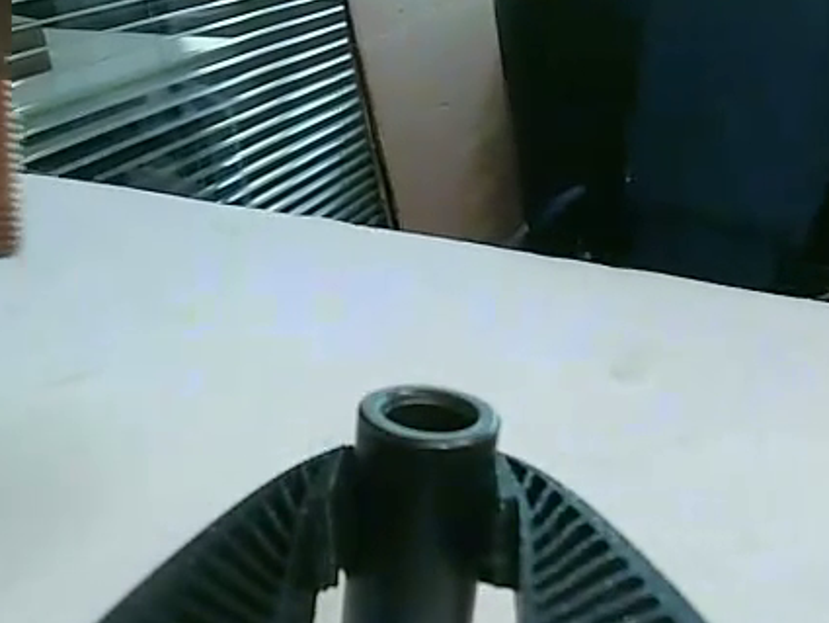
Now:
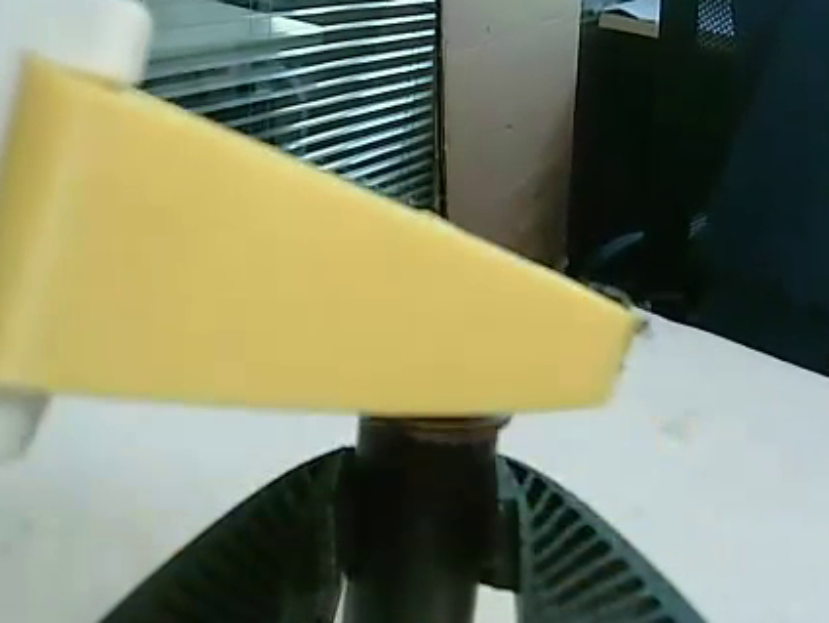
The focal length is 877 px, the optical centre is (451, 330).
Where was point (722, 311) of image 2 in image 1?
[661, 247]
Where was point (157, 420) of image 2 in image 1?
[107, 459]
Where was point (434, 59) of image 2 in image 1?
[351, 50]
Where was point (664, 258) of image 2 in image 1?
[602, 205]
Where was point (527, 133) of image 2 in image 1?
[461, 107]
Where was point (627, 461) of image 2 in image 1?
[579, 411]
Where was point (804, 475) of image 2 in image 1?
[755, 392]
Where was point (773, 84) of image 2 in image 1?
[667, 14]
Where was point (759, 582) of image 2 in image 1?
[721, 504]
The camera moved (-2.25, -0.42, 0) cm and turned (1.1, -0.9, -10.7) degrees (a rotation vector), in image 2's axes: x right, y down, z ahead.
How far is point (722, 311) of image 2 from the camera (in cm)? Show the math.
In image 1: (661, 247)
Lens distortion: small
Corrected for the turn = (661, 247) rotated by (-1.1, 0.9, 10.7) degrees = (686, 305)
Shift in x = 686 - 722 = -36 px
Pixels from centre = 686 - 451 = 235 px
Depth = (focal length * move right - pixels from centre * move ahead) / shift = (877 * (-2.25) - 235 * 0) / (-36) = (-1973.25 - 0) / (-36) = -1973.25 / (-36) = 54.8 cm
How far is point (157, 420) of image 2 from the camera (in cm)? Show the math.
In image 1: (107, 459)
Lens distortion: small
Corrected for the turn = (107, 459) rotated by (-1.1, 0.9, 10.7) degrees = (103, 411)
Shift in x = 103 - 157 = -54 px
Pixels from centre = 103 - 451 = -348 px
Depth = (focal length * move right - pixels from centre * move ahead) / shift = (877 * (-2.25) - (-348) * 0) / (-54) = (-1973.25 - 0) / (-54) = -1973.25 / (-54) = 36.5 cm
